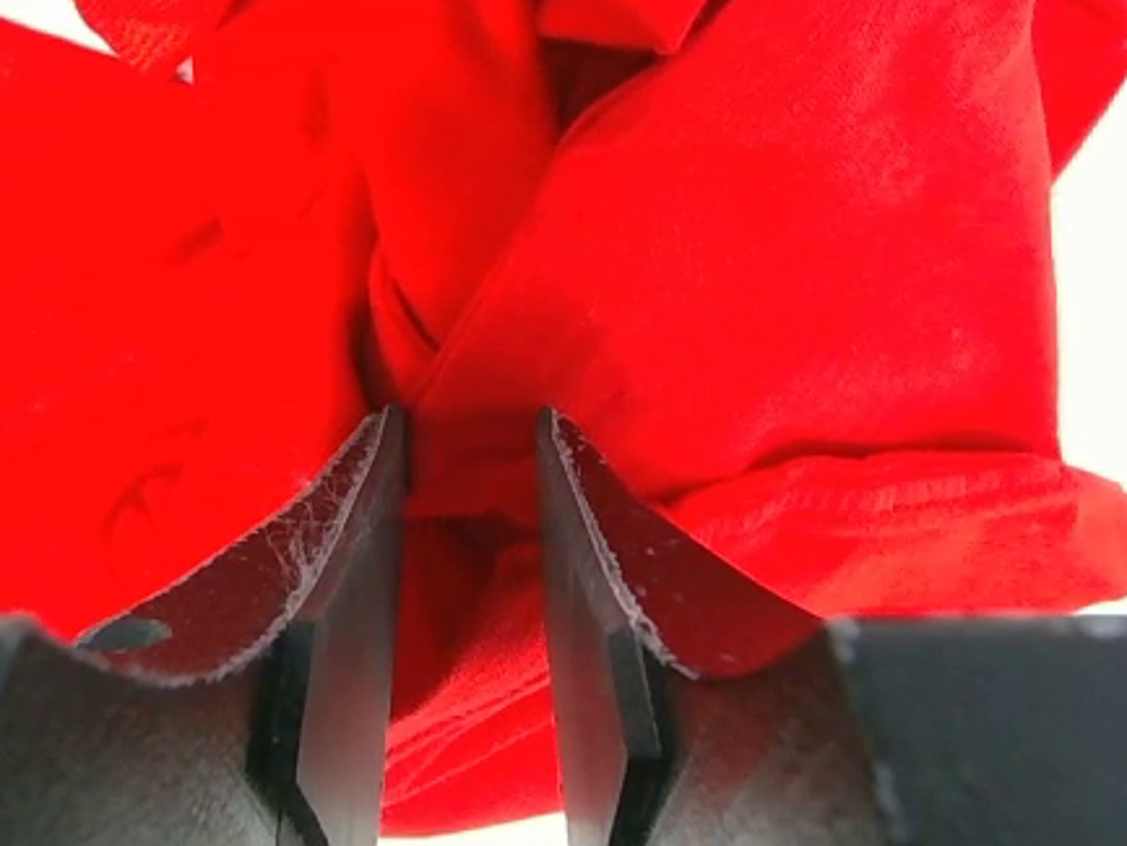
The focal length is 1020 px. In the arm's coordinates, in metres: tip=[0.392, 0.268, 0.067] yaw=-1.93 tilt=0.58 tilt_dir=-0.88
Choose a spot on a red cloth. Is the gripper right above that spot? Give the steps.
Red cloth: pixel (667, 134)
Going straight down, the gripper lands at: (465, 448)
Error right in the image: about 0.020 m
Error up in the image: about 0.048 m
Image right, in the arm's axes = (cos(yaw), sin(yaw)) = (cos(-1.93), sin(-1.93)) = (-0.352, -0.936)
Image up, in the arm's axes = (-sin(yaw), cos(yaw)) = (0.936, -0.352)
Move = error right * image right + error up * image up = 0.020 * (-0.352, -0.936) + 0.048 * (0.936, -0.352) = (0.038, -0.036) m
Goal = tip + move = (0.392, 0.268) + (0.038, -0.036) = (0.430, 0.232) m
Distance to move = sqrt(0.038^2 + (-0.036)^2) = 0.052 m
Lined up (within 0.02 m)? 0.052 >= 0.02, so no
